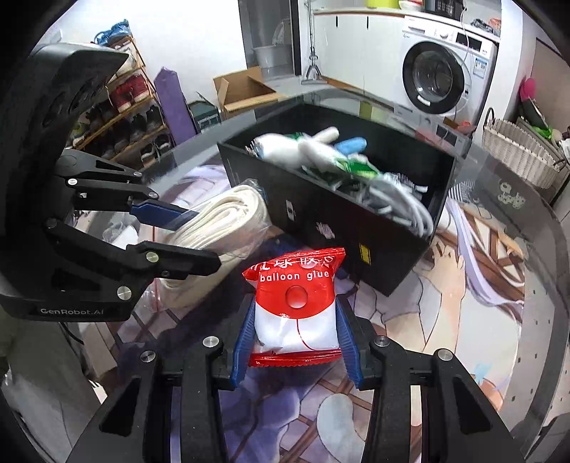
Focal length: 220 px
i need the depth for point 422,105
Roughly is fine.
About 36 inches.
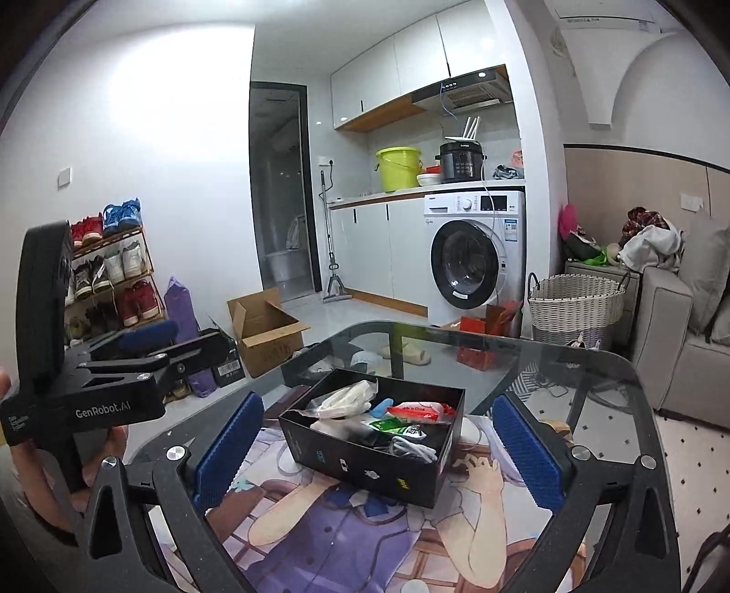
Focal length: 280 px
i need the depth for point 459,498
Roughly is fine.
About 9 inches.
